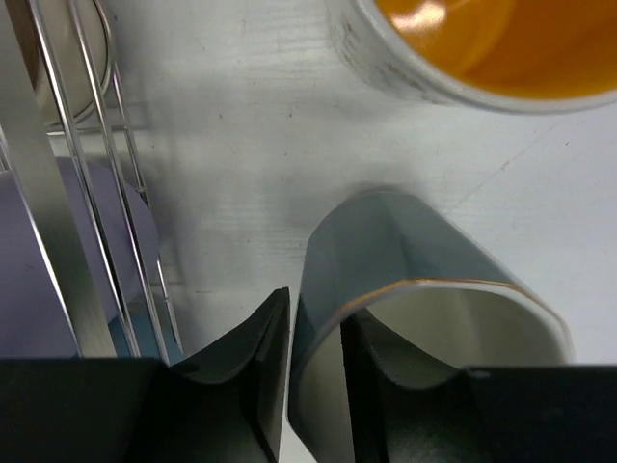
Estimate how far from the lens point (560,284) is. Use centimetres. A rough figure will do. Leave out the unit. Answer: 21
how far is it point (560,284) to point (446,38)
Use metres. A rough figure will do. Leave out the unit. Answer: 0.15
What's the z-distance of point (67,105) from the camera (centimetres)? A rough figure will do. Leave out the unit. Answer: 11
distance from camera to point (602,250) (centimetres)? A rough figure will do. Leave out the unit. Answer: 20
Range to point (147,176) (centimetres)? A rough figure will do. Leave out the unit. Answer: 20
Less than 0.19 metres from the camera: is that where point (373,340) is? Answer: yes
